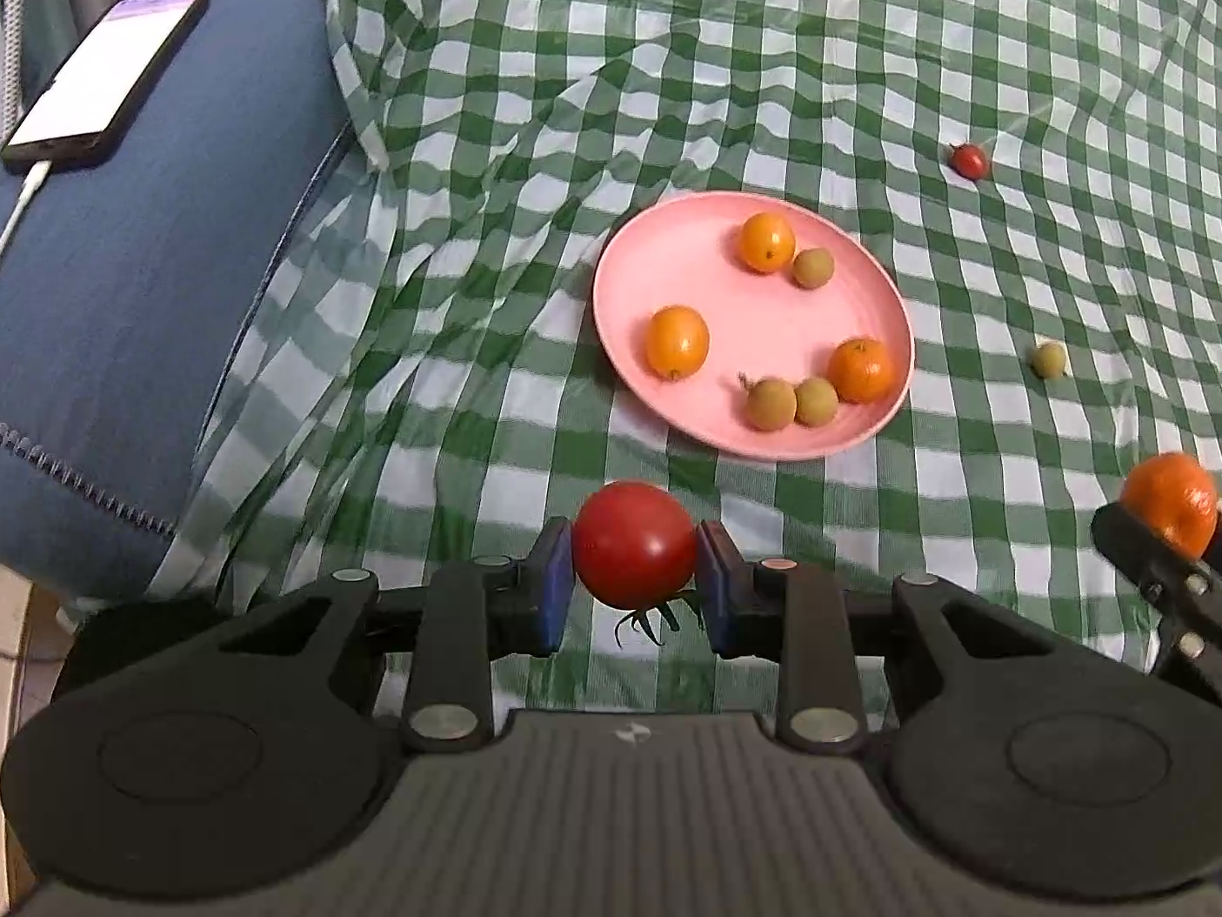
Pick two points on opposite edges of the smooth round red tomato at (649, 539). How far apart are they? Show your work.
Real size ≈ 2.9 cm
Edges: (602, 604), (679, 500)
Apparent size = √((679 - 602)² + (604 - 500)²) = 129 px
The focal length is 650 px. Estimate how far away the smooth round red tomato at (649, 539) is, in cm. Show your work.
Depth = focal length × real size / apparent size = 650 × 2.9 / 129 = 14.6 cm
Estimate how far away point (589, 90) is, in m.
0.487
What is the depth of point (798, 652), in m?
0.074
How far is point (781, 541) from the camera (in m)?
0.321
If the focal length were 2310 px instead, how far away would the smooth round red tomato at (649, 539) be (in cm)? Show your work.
Depth = focal length × real size / apparent size = 2310 × 2.9 / 129 = 51.9 cm
